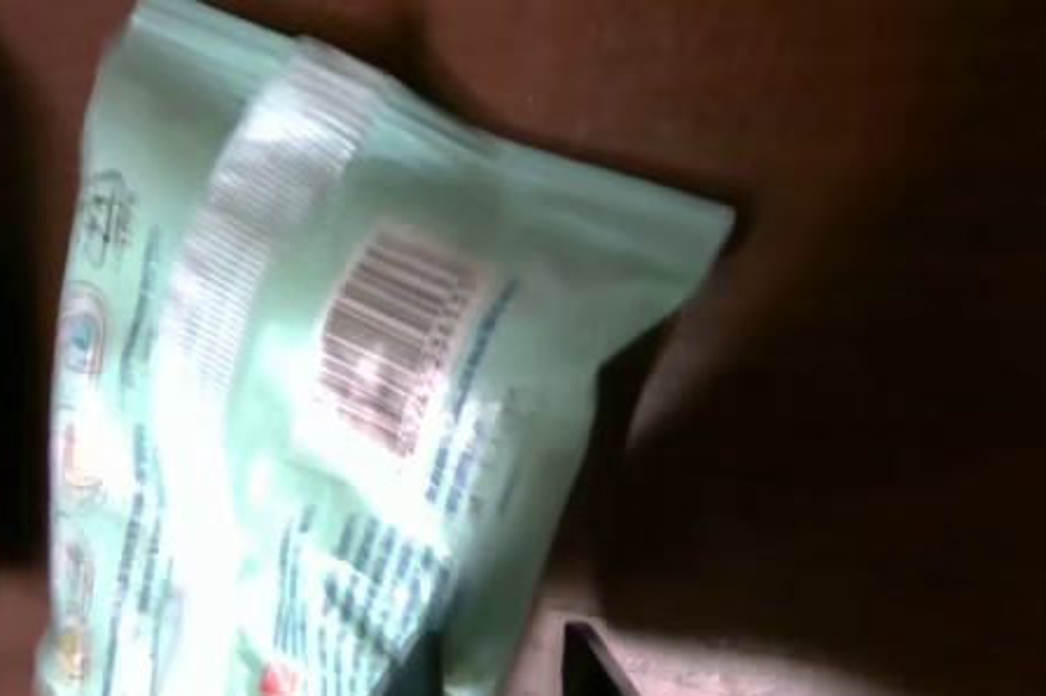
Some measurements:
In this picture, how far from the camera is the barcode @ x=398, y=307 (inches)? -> 3.2 inches.
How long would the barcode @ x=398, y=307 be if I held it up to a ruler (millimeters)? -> 22 millimeters.
